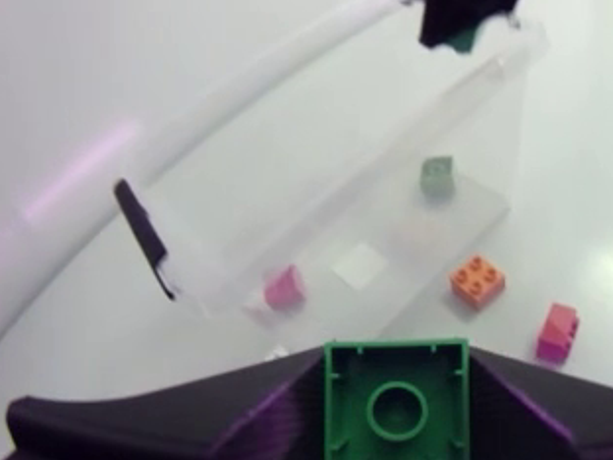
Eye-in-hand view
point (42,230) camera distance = 56.3 centimeters.
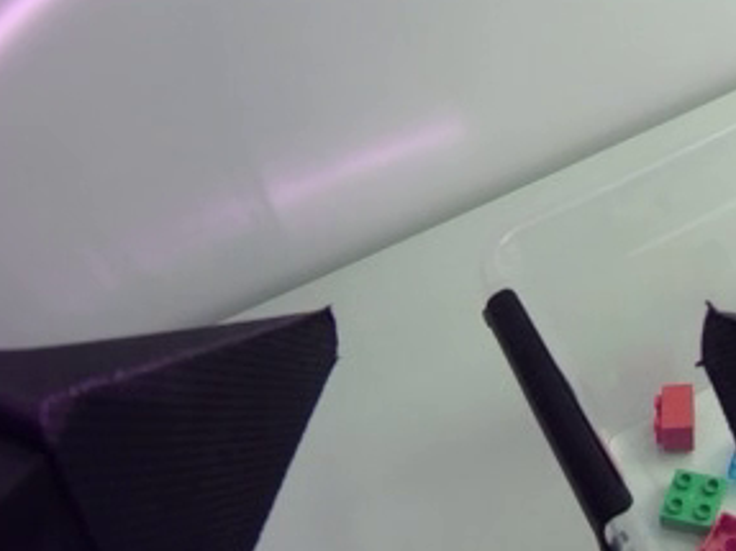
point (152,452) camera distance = 6.4 centimeters.
